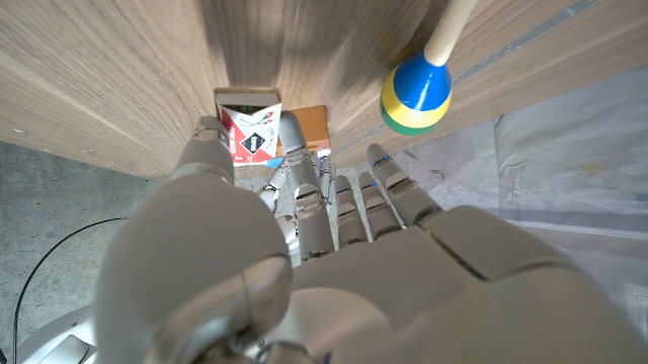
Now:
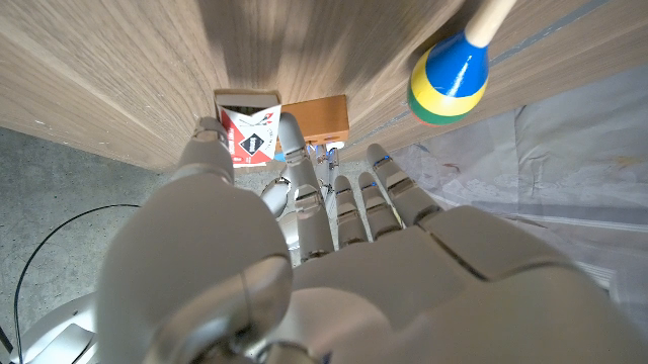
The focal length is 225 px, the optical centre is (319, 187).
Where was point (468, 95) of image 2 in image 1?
[432, 109]
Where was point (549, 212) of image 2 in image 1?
[526, 217]
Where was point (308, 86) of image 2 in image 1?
[287, 97]
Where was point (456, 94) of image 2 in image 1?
[421, 108]
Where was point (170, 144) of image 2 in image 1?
[155, 151]
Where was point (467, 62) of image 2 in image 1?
[429, 79]
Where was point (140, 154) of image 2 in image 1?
[125, 161]
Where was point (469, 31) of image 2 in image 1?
[427, 52]
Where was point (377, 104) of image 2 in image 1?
[358, 114]
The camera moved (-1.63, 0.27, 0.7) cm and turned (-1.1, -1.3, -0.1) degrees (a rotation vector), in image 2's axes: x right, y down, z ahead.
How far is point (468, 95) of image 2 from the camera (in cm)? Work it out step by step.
Match in image 1: (432, 109)
Lens distortion: small, but non-square pixels can throw off triangulation
Depth by eye: about 16.2 cm
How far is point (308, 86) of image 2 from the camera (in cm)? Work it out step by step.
Match in image 1: (287, 97)
Lens distortion: small, but non-square pixels can throw off triangulation
Depth by eye: about 22.0 cm
